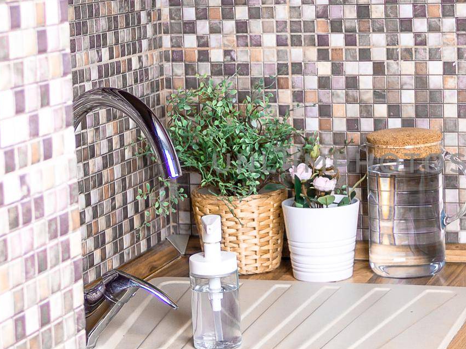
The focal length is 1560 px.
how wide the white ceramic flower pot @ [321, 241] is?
About 11 centimetres, judging by the image.
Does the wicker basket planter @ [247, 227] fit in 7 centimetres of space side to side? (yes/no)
no
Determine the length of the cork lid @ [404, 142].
It's about 11 centimetres long.
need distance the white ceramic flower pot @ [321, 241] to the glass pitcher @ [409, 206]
Around 14 centimetres.
